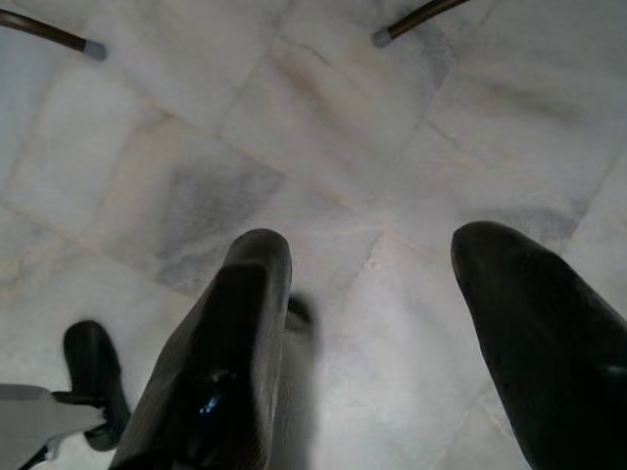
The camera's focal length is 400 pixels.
Need depth of point x=428, y=254 from the camera. Report lengths in centimeters. Tell me briefly.

Looks like 65.4 cm.

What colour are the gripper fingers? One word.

Black

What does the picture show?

It looks down past two black gripper fingers at a marble-like floor, with two thin brown legs with grey tips at the top and a dark shoe-like object at the lower left.

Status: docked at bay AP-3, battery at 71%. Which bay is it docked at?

It is docked at bay AP-3.

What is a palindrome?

A palindrome is a word or phrase that reads the same forwards and backwards, such as "level".

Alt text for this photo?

Two dark gripper fingers pointing down over a tiled marble floor.

